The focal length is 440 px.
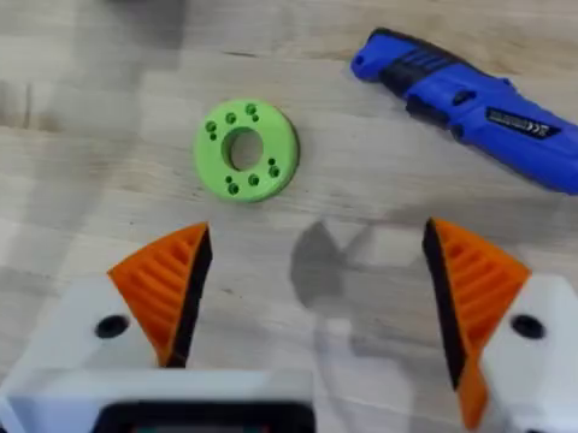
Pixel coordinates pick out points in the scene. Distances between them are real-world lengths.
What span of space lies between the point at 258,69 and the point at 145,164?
0.450 ft

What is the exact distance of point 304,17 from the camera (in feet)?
1.271

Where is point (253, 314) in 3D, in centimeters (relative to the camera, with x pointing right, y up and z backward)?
(-3.1, -8.6, -38.8)

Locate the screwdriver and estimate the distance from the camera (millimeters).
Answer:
(482, 111), 313 millimeters

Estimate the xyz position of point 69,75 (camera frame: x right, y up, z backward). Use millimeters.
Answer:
(-215, 139, -437)

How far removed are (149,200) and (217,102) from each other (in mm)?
110

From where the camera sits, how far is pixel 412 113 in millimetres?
352

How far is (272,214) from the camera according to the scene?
15.24 inches

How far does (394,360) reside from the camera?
360 millimetres

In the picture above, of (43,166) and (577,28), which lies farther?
(43,166)

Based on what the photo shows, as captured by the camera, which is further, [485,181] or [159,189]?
[159,189]

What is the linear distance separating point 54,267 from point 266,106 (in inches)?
10.15

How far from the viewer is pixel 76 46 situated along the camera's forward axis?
0.437m

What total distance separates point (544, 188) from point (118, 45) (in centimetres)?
40.2

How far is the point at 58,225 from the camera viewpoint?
0.434 m

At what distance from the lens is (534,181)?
1.120 ft

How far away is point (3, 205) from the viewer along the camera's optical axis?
0.448 metres
